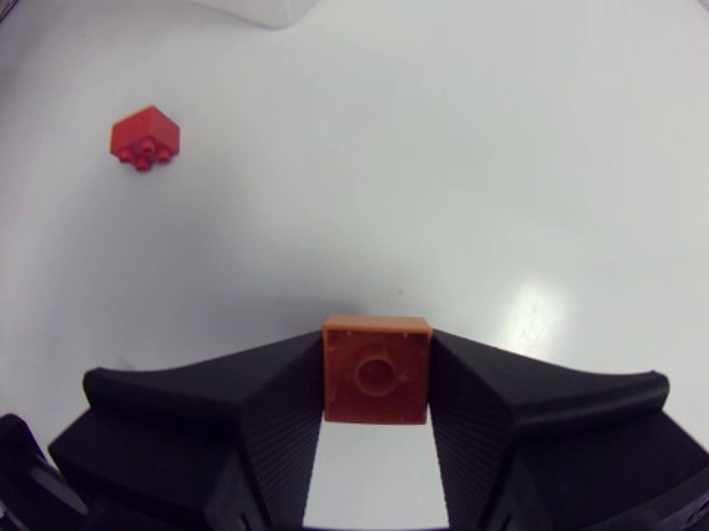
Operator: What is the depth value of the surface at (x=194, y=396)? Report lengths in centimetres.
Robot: About 4.2 centimetres
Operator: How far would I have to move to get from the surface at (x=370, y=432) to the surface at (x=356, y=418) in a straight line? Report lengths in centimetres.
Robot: About 7.0 centimetres
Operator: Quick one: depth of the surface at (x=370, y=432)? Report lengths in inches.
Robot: About 6.0 inches
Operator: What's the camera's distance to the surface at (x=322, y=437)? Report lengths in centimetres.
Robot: About 15.3 centimetres
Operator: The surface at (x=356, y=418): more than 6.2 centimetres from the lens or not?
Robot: Yep
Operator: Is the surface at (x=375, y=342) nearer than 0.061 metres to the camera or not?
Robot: Nope
